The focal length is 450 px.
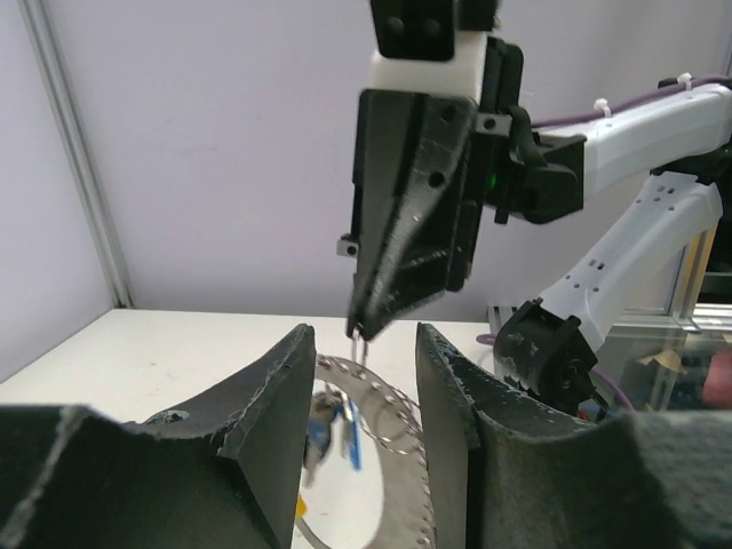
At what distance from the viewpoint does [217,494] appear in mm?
59

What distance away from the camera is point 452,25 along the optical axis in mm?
211

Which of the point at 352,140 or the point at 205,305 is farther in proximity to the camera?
the point at 205,305

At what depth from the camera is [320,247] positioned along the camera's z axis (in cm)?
78.6

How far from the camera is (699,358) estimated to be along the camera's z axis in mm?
610

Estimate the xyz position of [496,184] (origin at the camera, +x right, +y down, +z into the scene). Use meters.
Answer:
(0.094, -0.068, 0.321)

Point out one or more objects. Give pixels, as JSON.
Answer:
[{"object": "blue-tagged key", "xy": [348, 430]}]

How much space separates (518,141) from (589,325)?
0.677 feet

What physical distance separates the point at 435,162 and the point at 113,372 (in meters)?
0.632

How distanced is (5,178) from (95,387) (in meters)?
0.355

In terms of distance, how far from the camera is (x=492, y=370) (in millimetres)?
609

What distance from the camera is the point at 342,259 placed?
2.577 feet

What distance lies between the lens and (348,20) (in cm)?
62.7

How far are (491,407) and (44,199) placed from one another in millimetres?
886

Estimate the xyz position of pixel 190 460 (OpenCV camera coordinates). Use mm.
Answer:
(-20, 20, 49)

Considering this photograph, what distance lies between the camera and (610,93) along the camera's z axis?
2.006ft

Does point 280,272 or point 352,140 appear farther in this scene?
point 280,272

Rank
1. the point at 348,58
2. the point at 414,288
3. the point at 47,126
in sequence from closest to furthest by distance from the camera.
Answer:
1. the point at 414,288
2. the point at 348,58
3. the point at 47,126
